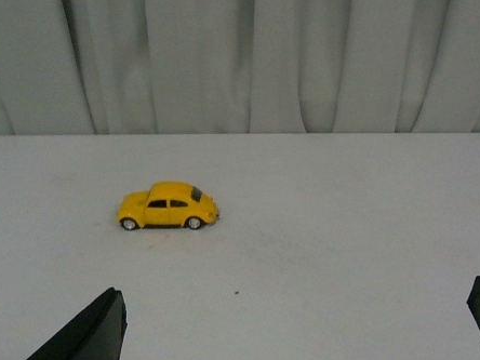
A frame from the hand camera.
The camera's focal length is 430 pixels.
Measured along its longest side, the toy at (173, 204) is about 0.109 m.
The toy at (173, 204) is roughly 0.051 m across.
